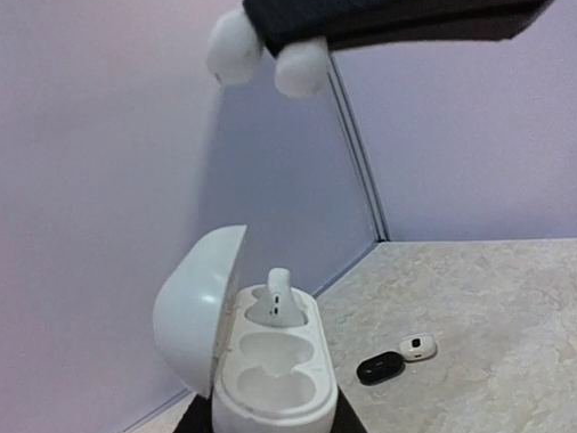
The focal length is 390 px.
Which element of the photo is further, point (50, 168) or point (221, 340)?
point (50, 168)

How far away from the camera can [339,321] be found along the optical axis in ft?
2.256

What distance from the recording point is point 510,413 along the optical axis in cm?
35.7

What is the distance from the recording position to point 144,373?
58.9 centimetres

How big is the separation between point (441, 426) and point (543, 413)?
12.0cm

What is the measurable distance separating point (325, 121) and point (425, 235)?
0.384 m

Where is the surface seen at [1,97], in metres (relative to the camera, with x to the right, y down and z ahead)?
(-0.425, -0.174, 0.448)

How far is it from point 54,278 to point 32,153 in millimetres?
191

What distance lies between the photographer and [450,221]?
88.7 cm

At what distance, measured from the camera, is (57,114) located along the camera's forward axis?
511 millimetres

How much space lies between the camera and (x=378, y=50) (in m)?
0.831

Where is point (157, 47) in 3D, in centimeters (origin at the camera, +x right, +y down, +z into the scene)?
(-23.4, -30.5, 62.6)

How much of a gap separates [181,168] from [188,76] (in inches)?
6.86

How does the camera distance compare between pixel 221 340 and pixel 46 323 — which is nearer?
pixel 221 340

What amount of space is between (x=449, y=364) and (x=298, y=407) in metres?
0.500

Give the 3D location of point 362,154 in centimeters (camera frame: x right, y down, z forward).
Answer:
(19.1, -15.9, 98.4)

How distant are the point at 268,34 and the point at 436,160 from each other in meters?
0.852

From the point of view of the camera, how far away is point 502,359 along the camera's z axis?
44.2 centimetres

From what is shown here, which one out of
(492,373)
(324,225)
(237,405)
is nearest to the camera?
(237,405)

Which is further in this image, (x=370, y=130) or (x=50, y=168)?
(x=370, y=130)

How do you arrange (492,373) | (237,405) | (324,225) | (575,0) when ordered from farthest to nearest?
(324,225) → (575,0) → (492,373) → (237,405)

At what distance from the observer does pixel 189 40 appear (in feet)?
2.208

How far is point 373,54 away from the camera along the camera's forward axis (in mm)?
845
